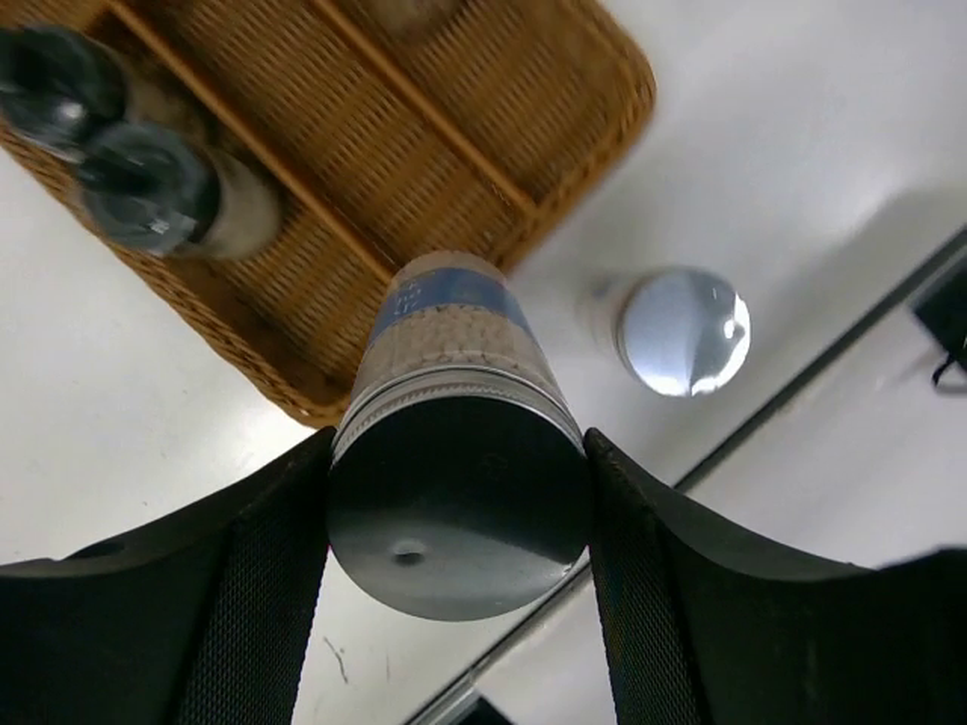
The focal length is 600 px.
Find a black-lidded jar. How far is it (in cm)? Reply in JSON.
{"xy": [162, 195], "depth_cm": 28.4}
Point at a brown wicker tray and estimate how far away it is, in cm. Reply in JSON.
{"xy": [381, 165], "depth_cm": 38.9}
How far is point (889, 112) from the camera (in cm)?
38.5
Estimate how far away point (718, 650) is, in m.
0.06
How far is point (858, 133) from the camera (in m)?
0.39
